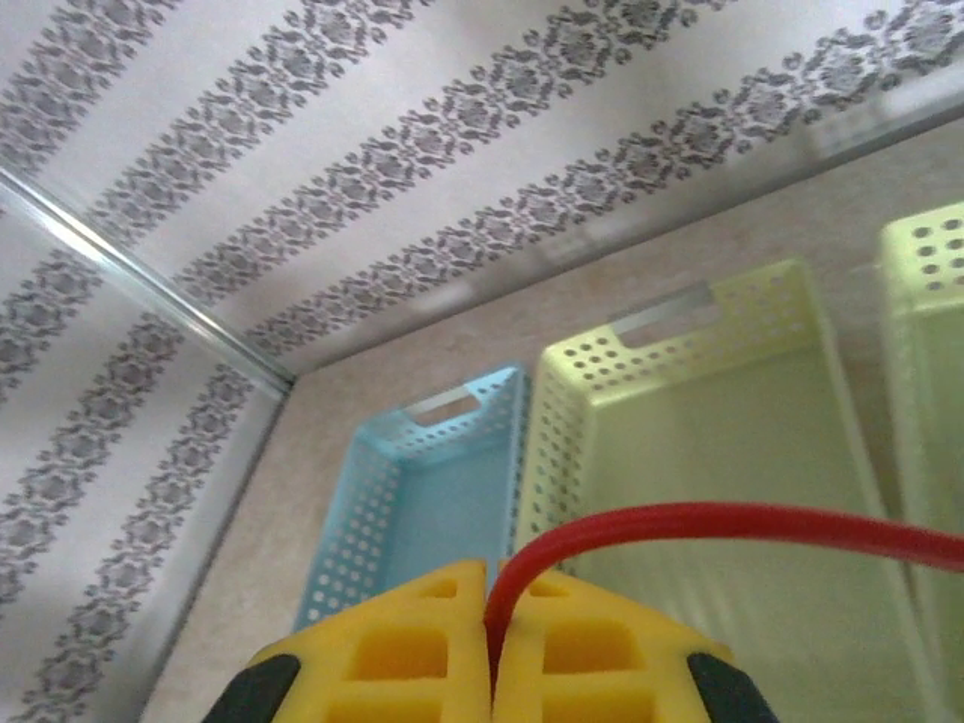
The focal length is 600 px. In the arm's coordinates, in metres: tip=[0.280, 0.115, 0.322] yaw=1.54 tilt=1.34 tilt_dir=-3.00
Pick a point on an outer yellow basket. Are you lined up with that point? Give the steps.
Outer yellow basket: pixel (728, 410)
Spot straight below the gripper: below the image
Error right in the image ≈ 0.010 m
Error up in the image ≈ 0.261 m
Image right, in the arm's axes = (cos(yaw), sin(yaw)) = (cos(1.54), sin(1.54)) = (0.031, 1.000)
Image up, in the arm's axes = (-sin(yaw), cos(yaw)) = (-1.000, 0.031)
Move = error right · image right + error up · image up = 0.010 · (0.031, 1.000) + 0.261 · (-1.000, 0.031) = (-0.261, 0.018) m
New position = tip + move = (0.280, 0.115) + (-0.261, 0.018) = (0.019, 0.133) m
Distance to move = √((-0.261)² + 0.018²) = 0.262 m
Lined up (within 0.02 m)? 0.262 ≥ 0.02, so no
